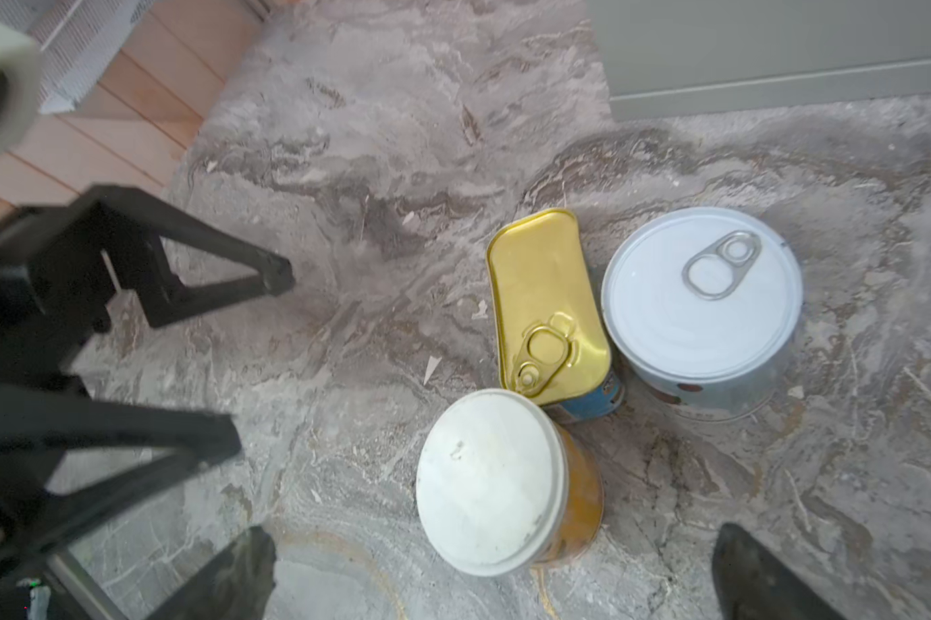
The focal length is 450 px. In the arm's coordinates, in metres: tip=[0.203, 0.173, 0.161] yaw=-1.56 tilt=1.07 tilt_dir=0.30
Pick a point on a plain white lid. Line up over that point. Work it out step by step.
Plain white lid: pixel (485, 480)
Where the gripper would land: (633, 560)
Offset right in the image ≈ -0.038 m
Offset up in the image ≈ 0.025 m
Image right, in the arm's axes = (cos(yaw), sin(yaw)) = (cos(-1.56), sin(-1.56)) = (0.011, -1.000)
Image up, in the arm's axes = (-sin(yaw), cos(yaw)) = (1.000, 0.011)
Move = offset right × image right + offset up × image up = -0.038 × (0.011, -1.000) + 0.025 × (1.000, 0.011) = (0.025, 0.038) m
New position = tip + move = (0.203, 0.173) + (0.025, 0.038) = (0.228, 0.211) m
Distance to move = √(0.025² + 0.038²) = 0.045 m
Lined up before the move (within 0.02 m)? 0.045 ≥ 0.02, so no
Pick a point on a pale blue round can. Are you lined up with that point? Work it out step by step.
Pale blue round can: pixel (699, 293)
Where the gripper would land: (633, 560)
Offset right in the image ≈ 0.054 m
Offset up in the image ≈ 0.088 m
Image right, in the arm's axes = (cos(yaw), sin(yaw)) = (cos(-1.56), sin(-1.56)) = (0.011, -1.000)
Image up, in the arm's axes = (-sin(yaw), cos(yaw)) = (1.000, 0.011)
Move = offset right × image right + offset up × image up = 0.054 × (0.011, -1.000) + 0.088 × (1.000, 0.011) = (0.089, -0.053) m
New position = tip + move = (0.203, 0.173) + (0.089, -0.053) = (0.292, 0.120) m
Distance to move = √(0.089² + (-0.053)²) = 0.104 m
Lined up (within 0.02 m)? 0.104 ≥ 0.02, so no
